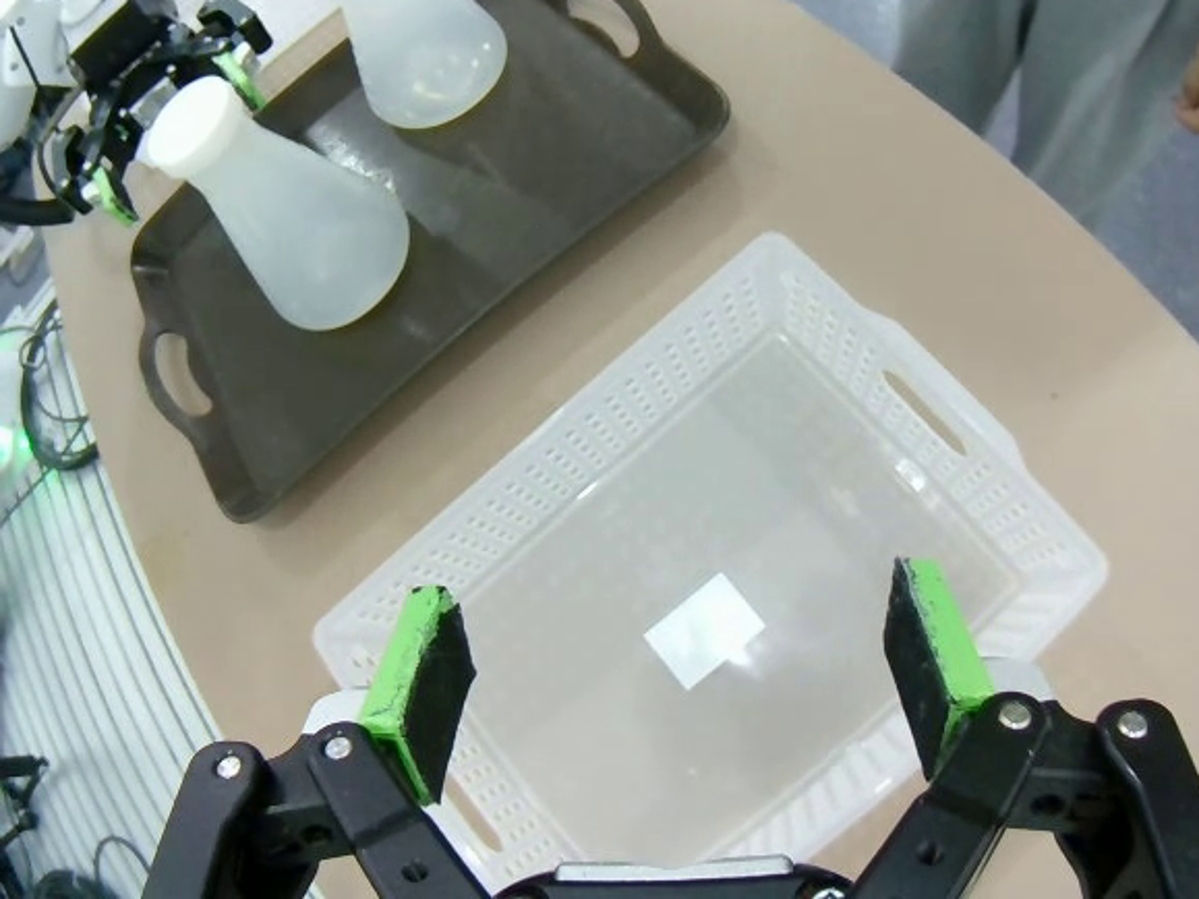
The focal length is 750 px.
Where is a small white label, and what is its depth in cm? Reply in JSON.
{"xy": [711, 628], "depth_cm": 36.3}
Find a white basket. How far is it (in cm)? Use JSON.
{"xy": [767, 355], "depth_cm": 39.6}
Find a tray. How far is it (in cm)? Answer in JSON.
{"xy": [587, 123], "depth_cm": 45.6}
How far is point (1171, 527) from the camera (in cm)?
33.6
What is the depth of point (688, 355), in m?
0.36
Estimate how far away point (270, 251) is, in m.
0.37
